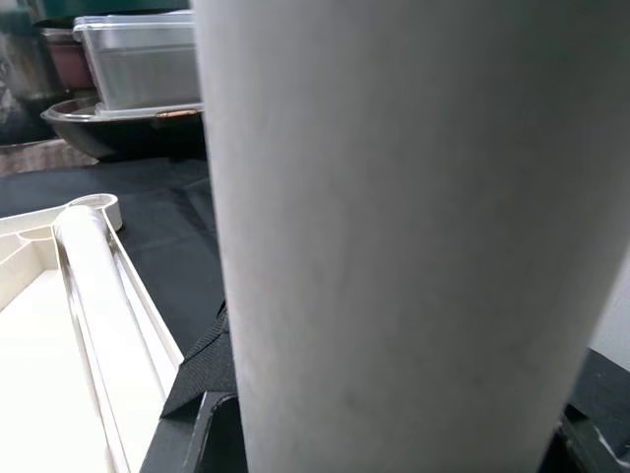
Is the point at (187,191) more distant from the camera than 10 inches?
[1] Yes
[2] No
[1] Yes
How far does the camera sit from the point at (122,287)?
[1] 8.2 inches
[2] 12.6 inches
[2] 12.6 inches
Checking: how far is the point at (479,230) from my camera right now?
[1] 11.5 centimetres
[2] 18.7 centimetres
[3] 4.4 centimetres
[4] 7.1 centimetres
[3] 4.4 centimetres
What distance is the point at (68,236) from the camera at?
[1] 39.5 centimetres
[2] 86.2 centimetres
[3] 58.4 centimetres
[1] 39.5 centimetres
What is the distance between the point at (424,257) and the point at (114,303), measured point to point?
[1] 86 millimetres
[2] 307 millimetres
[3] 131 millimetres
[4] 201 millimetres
[2] 307 millimetres
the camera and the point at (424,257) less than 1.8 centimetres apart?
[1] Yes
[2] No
[2] No
